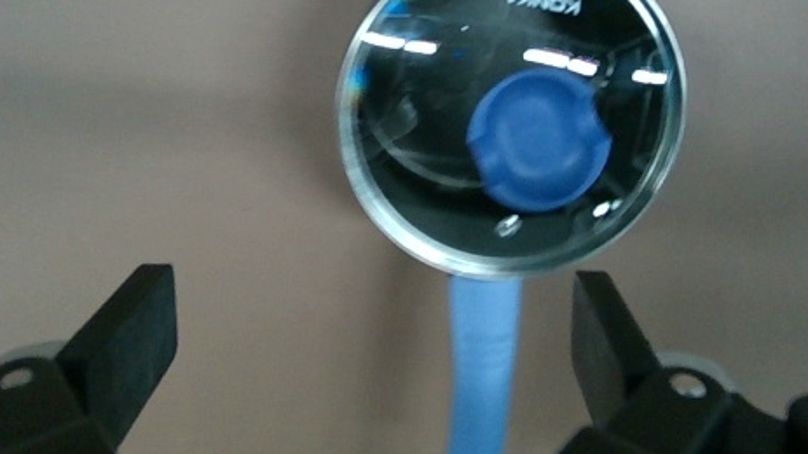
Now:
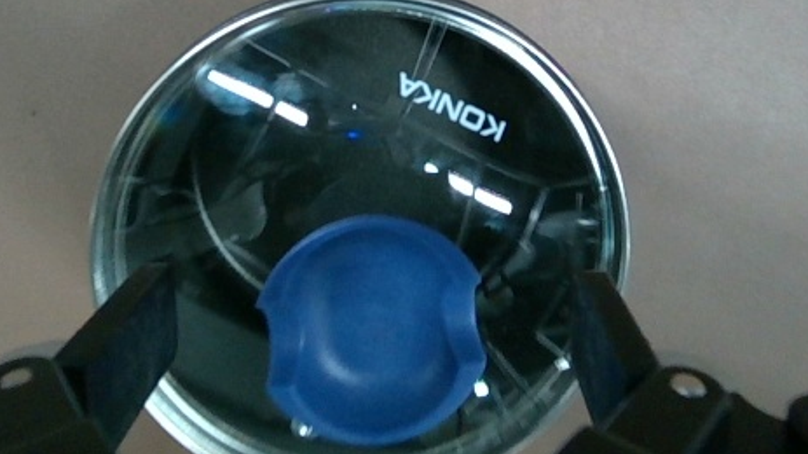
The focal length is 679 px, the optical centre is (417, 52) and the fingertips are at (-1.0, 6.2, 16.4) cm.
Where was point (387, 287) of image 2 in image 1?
[539, 113]
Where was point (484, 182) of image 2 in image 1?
[573, 54]
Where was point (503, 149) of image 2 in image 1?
[580, 27]
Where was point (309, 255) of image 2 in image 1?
[489, 107]
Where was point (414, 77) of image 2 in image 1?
out of view
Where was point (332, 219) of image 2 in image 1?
[493, 85]
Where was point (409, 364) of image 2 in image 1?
[563, 155]
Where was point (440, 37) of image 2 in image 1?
out of view
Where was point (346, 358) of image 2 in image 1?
[526, 162]
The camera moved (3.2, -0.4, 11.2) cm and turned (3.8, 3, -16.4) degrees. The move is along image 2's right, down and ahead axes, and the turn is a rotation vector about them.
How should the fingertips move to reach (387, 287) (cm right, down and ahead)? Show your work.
Match in image 1: (539, 113)
Lens distortion: small
Corrected for the turn = (539, 113) rotated by (-3.8, -3, 16.4) degrees = (475, 185)
Shift in y = 185 − 287 = -102 px
Pixels from centre = 185 − 52 = 133 px
Depth = (focal length × move down − pixels from centre × move ahead) ÷ shift = (679 × (-0.4) − 133 × 11.2) ÷ (-102) = (-271.6 − 1489.6) ÷ (-102) = -1761.2 ÷ (-102) = 17.3 cm
Right of the camera = (x − centre x) × depth ÷ focal length = (387 − 417) × 17.3 ÷ 679 = -0.8 cm
Down from the camera = (y − centre y) × depth ÷ focal length = (287 − 52) × 17.3 ÷ 679 = 6.0 cm
From the fingertips = (right, down, depth) − fingertips = (-0.8, 6.0, 17.3) − (-1.0, 6.2, 16.4) = (0.2, -0.2, 0.9) cm
Between the fingers? maybe
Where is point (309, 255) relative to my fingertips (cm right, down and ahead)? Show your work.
Match in image 1: (489, 107)
Lens distortion: small
Corrected for the turn = (489, 107) rotated by (-3.8, -3, 16.4) degrees = (429, 165)
Shift in x = 429 − 309 = 120 px
Pixels from centre = 429 − 417 = 12 px
Depth = (focal length × move right − pixels from centre × move ahead) ÷ shift = (679 × 3.2 − 12 × 11.2) ÷ 120 = (2172.8 − 134.4) ÷ 120 = 2038.4 ÷ 120 = 17.0 cm
Right of the camera = (x − centre x) × depth ÷ focal length = (309 − 417) × 17.0 ÷ 679 = -2.7 cm
Down from the camera = (y − centre y) × depth ÷ focal length = (255 − 52) × 17.0 ÷ 679 = 5.1 cm
From the fingertips = (right, down, depth) − fingertips = (-2.7, 5.1, 17.0) − (-1.0, 6.2, 16.4) = (-1.7, -1.1, 0.6) cm
Between the fingers? maybe
